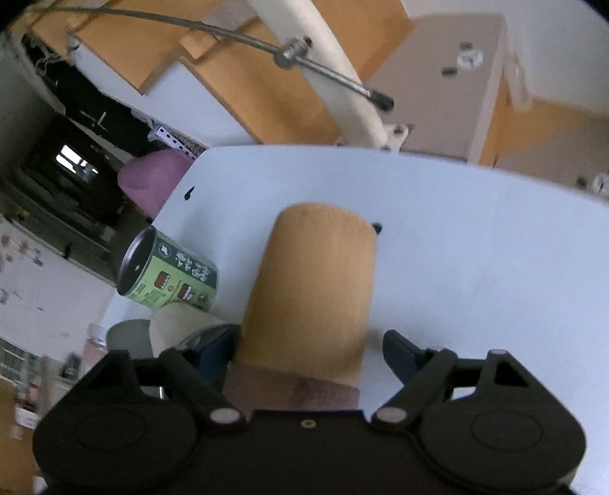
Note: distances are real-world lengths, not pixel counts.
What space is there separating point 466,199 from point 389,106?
105 mm

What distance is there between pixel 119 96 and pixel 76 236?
121.20 inches

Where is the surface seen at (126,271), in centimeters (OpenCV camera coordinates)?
(-18.0, 0.7, 23.5)

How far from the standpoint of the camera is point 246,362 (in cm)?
12.2

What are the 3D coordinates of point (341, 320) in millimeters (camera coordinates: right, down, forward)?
(15, 26, 131)

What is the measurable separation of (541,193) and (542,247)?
0.144 feet

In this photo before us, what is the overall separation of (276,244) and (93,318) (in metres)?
3.009

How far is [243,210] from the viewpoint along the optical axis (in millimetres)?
313

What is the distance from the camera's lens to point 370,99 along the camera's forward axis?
8.46 inches

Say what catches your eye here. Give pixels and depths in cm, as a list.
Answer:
- wooden cup [312, 293]: 13.1 cm
- stair post [358, 118]: 27.2 cm
- green can [167, 275]: 22.6 cm

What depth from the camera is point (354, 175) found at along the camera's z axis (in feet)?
0.806

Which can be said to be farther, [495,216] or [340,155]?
[340,155]

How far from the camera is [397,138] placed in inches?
11.91

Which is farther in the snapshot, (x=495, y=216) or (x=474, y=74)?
(x=474, y=74)

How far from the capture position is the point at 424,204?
0.195 metres

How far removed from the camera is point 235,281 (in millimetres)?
265

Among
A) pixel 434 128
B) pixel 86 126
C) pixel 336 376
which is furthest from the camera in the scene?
pixel 86 126

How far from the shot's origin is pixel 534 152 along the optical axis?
0.436 m
